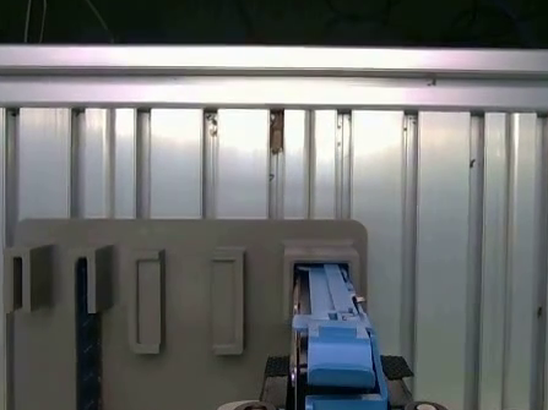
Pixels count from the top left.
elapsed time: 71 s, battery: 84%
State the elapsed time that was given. 71 s
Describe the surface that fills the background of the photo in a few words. Ridged, silvery metal
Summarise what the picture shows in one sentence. A light blue mechanical part reaches up to an opening in a grey panel with raised rectangular frames, set against ridged silvery metal.
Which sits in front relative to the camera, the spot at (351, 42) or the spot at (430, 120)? the spot at (430, 120)
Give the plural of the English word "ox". Oxen
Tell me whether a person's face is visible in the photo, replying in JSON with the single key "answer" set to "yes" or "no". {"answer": "no"}
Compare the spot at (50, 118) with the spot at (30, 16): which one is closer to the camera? the spot at (50, 118)
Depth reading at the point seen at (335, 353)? 5.2 in
